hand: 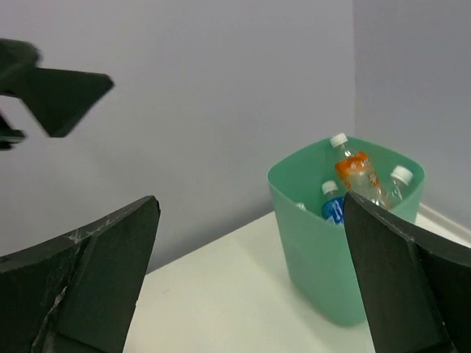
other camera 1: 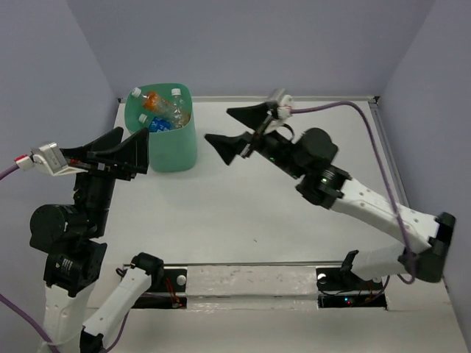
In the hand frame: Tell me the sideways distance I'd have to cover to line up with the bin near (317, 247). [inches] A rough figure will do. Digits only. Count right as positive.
3
